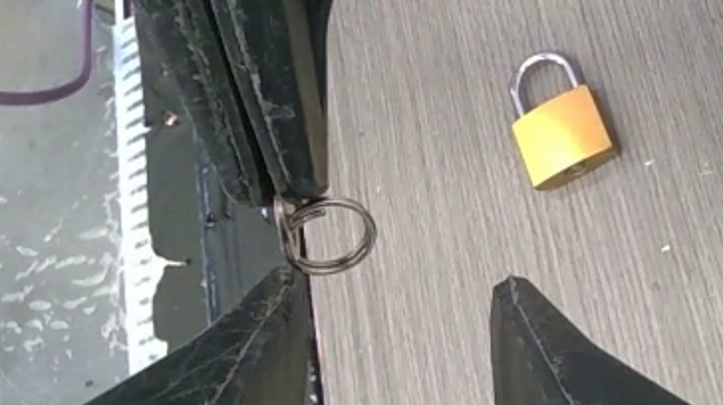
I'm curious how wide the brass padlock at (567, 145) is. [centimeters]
3.6 cm
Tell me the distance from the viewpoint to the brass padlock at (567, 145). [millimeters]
344 mm
